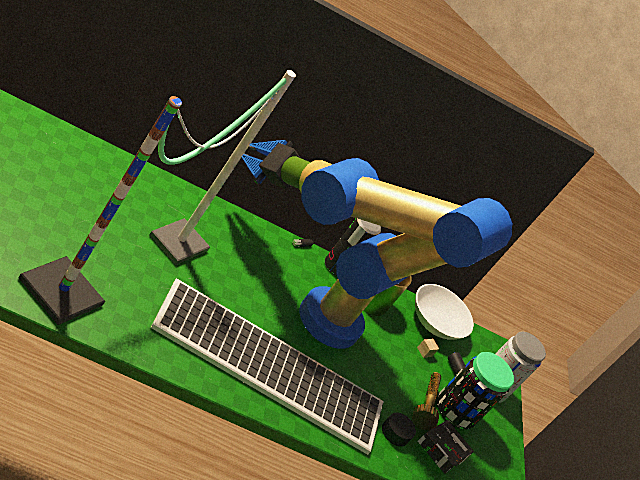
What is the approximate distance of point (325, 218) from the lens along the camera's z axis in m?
2.203

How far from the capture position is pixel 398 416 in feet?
7.548

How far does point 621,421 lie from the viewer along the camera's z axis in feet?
8.445

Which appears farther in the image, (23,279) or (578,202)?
(578,202)

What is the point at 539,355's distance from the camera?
2441 millimetres

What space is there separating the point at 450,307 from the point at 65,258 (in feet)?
2.731

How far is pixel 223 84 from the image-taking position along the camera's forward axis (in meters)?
2.759

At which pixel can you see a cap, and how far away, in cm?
[398, 429], 227.8 cm

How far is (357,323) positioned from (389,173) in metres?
0.566

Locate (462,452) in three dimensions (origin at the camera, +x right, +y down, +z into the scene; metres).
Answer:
(0.256, 0.381, 2.317)

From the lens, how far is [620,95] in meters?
5.122

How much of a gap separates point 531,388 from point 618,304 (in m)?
0.748

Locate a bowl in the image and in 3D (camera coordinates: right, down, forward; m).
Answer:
(443, 312), at (0.249, 0.146, 2.608)

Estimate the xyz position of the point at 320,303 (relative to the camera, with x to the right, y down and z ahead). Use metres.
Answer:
(0.001, 0.117, 2.382)

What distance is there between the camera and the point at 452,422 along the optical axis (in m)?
2.388

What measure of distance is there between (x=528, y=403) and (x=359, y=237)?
1.619 m

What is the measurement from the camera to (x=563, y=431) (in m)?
2.764

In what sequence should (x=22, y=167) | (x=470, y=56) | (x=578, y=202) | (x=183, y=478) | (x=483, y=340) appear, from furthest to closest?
(x=470, y=56)
(x=578, y=202)
(x=183, y=478)
(x=483, y=340)
(x=22, y=167)

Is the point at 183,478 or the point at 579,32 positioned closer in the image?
the point at 183,478
